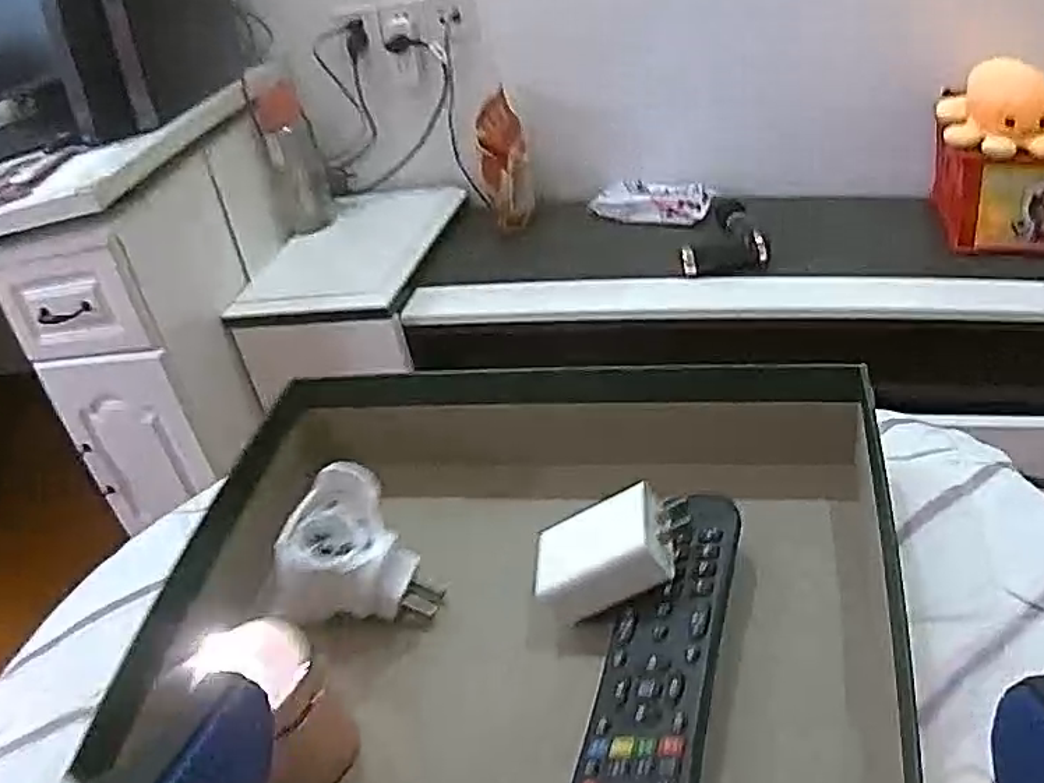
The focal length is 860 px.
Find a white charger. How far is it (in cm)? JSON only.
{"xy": [609, 552], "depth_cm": 32.5}
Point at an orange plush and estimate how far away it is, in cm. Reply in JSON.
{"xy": [1004, 110], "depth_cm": 105.3}
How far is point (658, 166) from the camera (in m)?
1.392
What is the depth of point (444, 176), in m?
1.447
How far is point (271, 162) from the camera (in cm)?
132.1
